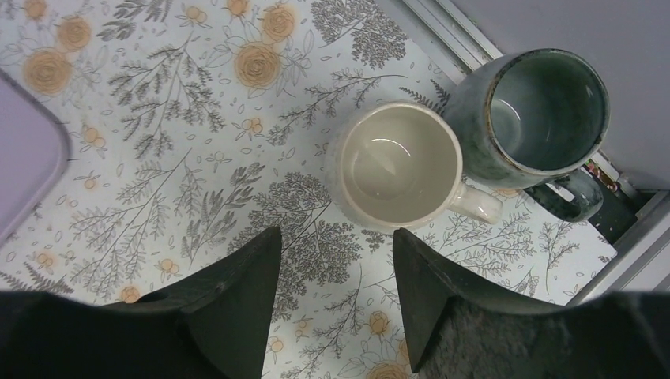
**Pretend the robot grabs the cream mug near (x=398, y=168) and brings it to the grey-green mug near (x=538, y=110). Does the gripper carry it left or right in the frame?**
right

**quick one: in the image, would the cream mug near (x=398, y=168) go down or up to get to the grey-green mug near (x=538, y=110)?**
up

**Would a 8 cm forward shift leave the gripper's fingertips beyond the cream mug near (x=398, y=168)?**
no

